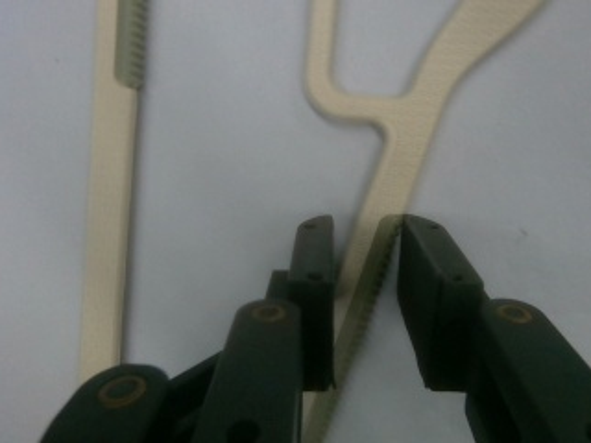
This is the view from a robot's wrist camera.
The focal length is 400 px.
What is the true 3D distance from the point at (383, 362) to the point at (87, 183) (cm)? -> 10 centimeters
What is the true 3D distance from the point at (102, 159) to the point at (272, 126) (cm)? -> 5 centimeters
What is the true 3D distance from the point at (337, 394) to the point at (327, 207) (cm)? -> 5 centimeters
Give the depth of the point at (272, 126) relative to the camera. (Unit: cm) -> 11 centimeters
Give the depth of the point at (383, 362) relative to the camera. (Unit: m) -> 0.11 meters
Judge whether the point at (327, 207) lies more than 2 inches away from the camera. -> yes
